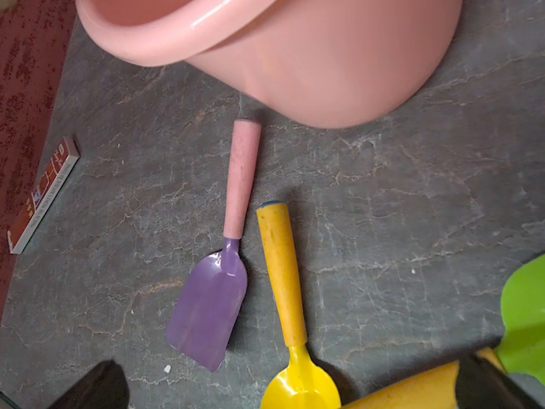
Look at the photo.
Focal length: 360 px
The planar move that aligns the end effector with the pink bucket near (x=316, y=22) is 0.012 m right and 0.074 m up.
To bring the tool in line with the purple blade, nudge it left.
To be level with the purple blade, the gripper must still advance 0.167 m.
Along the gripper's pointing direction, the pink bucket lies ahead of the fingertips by 0.115 m.
